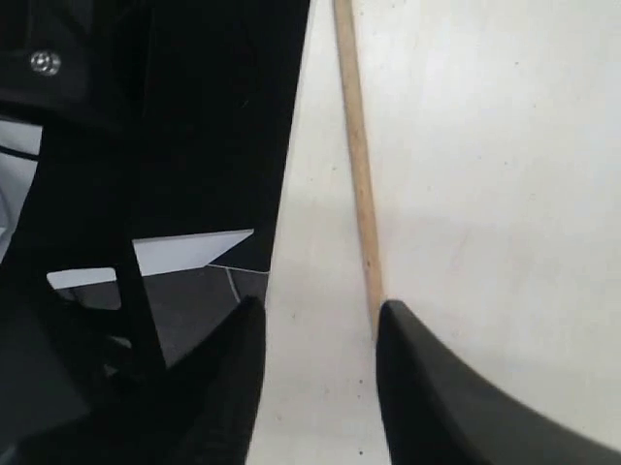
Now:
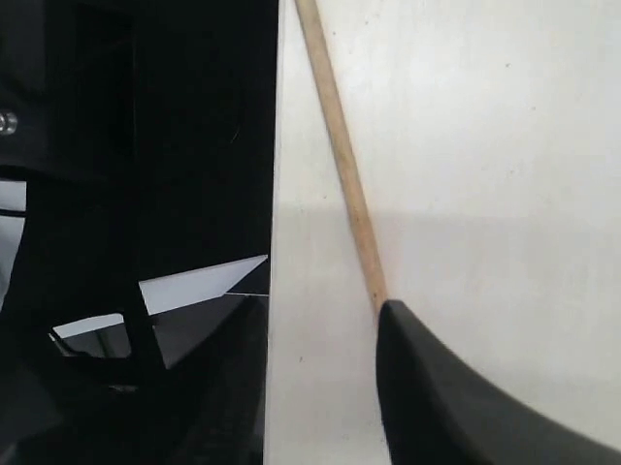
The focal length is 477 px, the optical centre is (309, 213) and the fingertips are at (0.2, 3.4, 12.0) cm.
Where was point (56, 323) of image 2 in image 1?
[54, 268]
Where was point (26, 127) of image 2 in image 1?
[66, 70]
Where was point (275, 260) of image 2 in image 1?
[278, 243]
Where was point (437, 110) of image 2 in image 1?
[446, 100]
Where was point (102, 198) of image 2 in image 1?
[109, 152]
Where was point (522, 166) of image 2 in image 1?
[518, 164]
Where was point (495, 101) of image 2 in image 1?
[500, 96]
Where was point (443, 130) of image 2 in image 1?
[450, 119]
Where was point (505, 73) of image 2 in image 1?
[512, 70]
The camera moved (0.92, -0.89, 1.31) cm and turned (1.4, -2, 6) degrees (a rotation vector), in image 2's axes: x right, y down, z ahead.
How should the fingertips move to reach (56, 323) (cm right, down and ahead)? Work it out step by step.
In image 1: (54, 268)
Lens distortion: small
Corrected for the turn = (54, 268) rotated by (-1.4, 2, -6) degrees = (82, 304)
Shift in x = 82 − 56 = 26 px
Pixels from centre = 82 − 309 = -227 px
Depth = (focal length × move right − pixels from centre × move ahead) ÷ shift = (477 × 0.92 − (-227) × 1.31) ÷ 26 = (438.84 − (-297.37)) ÷ 26 = 736.21 ÷ 26 = 28.3 cm
Right of the camera ≈ -14.8 cm
Down from the camera ≈ 6.5 cm
From the fingertips = (right, down, depth) − fingertips = (-14.8, 6.5, 28.3) − (0.2, 3.4, 12.0) = (-15.0, 3.1, 16.3) cm
Is that point where the fingertips would close? no
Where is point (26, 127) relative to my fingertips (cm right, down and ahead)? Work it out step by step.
In image 1: (66, 70)
Lens distortion: small
Corrected for the turn = (66, 70) rotated by (-1.4, 2, -6) degrees = (75, 110)
Shift in x = 75 − 26 = 49 px
Pixels from centre = 75 − 309 = -234 px
Depth = (focal length × move right − pixels from centre × move ahead) ÷ shift = (477 × 0.92 − (-234) × 1.31) ÷ 49 = (438.84 − (-306.54)) ÷ 49 = 745.38 ÷ 49 = 15.2 cm
Right of the camera = (x − centre x) × depth ÷ focal length = (26 − 309) × 15.2 ÷ 477 = -9.0 cm
Down from the camera = (y − centre y) × depth ÷ focal length = (127 − 213) × 15.2 ÷ 477 = -2.7 cm
From the fingertips = (right, down, depth) − fingertips = (-9.0, -2.7, 15.2) − (0.2, 3.4, 12.0) = (-9.2, -6.1, 3.2) cm
Is that point where the fingertips would close? no
